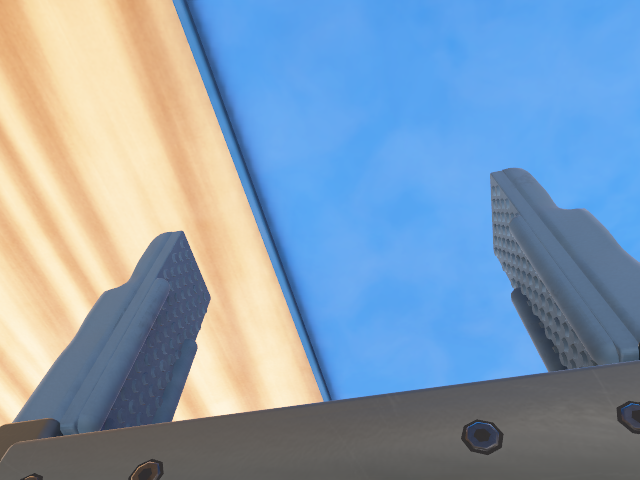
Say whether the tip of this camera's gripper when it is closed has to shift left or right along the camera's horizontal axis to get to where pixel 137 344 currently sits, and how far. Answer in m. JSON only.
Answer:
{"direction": "left", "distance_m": 0.048}

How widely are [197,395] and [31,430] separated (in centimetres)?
28.1

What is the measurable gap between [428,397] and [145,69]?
0.225 m

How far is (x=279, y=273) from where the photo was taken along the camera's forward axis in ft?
0.909

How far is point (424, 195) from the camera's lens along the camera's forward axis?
257 mm

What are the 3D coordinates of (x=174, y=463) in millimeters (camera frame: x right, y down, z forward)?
(-19, 30, 64)

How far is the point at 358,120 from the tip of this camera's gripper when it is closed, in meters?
0.103

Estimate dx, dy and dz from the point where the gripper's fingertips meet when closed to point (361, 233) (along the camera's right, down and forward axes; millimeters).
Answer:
(17, -4, 117)

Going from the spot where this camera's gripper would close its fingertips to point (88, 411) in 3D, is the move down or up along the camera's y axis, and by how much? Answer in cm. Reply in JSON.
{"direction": "down", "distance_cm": 3.3}

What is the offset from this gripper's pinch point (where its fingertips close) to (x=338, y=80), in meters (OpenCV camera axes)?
(0.003, -0.076, 0.074)

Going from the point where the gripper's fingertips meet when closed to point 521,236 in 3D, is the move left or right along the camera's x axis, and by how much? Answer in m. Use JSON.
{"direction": "right", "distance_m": 0.041}

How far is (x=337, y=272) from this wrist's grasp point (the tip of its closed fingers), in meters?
0.132

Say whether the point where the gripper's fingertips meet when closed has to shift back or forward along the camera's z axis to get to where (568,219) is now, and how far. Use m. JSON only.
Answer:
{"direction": "back", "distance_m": 0.045}

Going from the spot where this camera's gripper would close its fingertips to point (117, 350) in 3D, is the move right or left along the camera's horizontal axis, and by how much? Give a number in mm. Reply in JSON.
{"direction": "left", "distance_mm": 51}

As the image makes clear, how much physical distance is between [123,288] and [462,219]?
7.50 inches

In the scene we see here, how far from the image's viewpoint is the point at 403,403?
0.064 m

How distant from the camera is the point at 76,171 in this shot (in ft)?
0.869

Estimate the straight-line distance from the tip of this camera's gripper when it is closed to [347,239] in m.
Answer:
0.119

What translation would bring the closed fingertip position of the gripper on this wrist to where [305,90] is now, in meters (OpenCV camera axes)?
(-0.013, -0.072, 0.077)

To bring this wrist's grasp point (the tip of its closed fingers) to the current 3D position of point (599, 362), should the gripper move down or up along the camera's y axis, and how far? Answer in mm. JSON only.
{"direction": "down", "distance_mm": 20}
